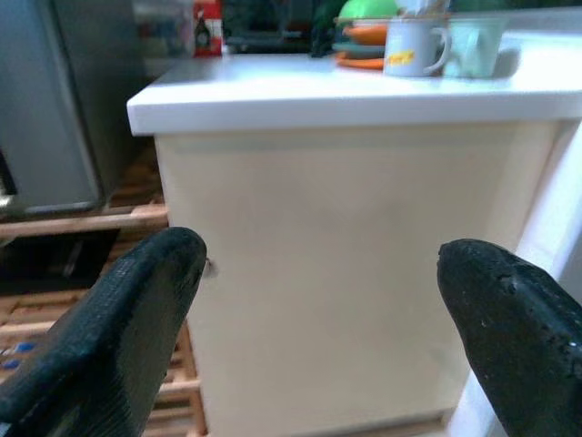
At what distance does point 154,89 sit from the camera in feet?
1.536

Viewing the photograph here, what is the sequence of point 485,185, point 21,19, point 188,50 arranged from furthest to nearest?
1. point 188,50
2. point 485,185
3. point 21,19

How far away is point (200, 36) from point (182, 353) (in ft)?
2.344

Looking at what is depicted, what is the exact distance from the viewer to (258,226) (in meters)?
0.500

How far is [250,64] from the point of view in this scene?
30.29 inches

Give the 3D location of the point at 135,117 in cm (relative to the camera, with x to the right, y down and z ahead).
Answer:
(-16.8, -10.6, 40.4)

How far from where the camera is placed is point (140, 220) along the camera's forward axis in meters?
0.512

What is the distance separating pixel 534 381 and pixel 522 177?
52.0 cm

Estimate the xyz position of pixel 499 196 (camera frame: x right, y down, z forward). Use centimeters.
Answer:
(29.1, -2.6, 51.2)

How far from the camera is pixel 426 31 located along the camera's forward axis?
51.6 centimetres

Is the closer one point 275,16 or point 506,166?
point 506,166

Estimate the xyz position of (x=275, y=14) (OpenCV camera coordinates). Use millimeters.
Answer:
(-35, -501, 922)

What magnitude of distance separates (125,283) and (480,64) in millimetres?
599

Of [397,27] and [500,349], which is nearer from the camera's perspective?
[500,349]

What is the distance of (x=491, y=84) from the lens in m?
0.474

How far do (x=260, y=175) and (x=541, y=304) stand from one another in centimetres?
41.0

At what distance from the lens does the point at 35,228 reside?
0.506m

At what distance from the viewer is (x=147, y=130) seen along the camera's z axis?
413mm

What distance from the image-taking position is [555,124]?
0.460m

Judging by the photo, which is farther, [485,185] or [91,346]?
[485,185]

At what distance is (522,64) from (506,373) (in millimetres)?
588

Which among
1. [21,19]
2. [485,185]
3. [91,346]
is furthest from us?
[485,185]

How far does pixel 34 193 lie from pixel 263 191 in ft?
1.001
